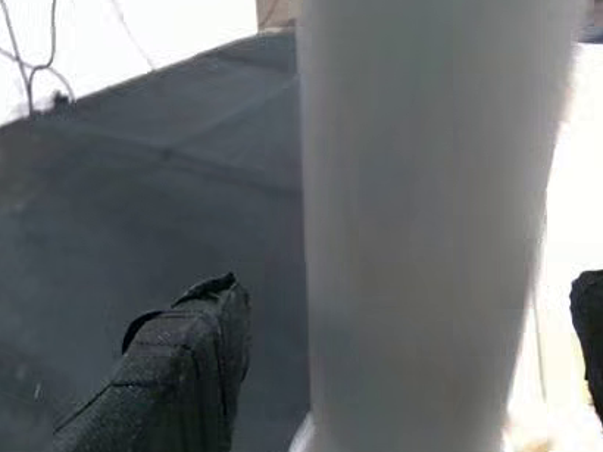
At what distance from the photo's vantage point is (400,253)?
81 mm

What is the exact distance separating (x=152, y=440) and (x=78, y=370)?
0.175 metres

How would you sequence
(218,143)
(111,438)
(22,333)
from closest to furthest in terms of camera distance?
1. (111,438)
2. (22,333)
3. (218,143)

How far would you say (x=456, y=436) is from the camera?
94mm

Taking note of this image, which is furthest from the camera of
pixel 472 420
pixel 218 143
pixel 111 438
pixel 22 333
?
pixel 218 143

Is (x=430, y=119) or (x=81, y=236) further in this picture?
(x=81, y=236)

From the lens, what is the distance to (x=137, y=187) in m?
0.371

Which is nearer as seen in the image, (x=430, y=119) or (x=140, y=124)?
(x=430, y=119)

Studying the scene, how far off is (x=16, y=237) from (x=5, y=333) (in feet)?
0.276

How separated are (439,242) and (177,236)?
25.0 cm

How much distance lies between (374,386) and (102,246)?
244mm

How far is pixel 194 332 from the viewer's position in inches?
3.34

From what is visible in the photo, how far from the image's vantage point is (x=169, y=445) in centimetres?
7.1

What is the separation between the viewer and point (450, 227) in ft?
0.256

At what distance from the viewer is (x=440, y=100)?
0.229 ft

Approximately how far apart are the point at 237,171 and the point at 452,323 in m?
0.314

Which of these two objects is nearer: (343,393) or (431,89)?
(431,89)

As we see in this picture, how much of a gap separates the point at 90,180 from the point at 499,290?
33.8 cm

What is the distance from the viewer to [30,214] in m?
0.343

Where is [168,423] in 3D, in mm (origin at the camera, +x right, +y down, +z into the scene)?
(-16, 23, 72)

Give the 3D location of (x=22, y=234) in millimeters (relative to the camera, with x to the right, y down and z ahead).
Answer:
(-143, 5, 323)

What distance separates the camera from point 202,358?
0.083 meters

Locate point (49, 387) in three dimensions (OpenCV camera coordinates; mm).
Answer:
(-89, 58, 220)
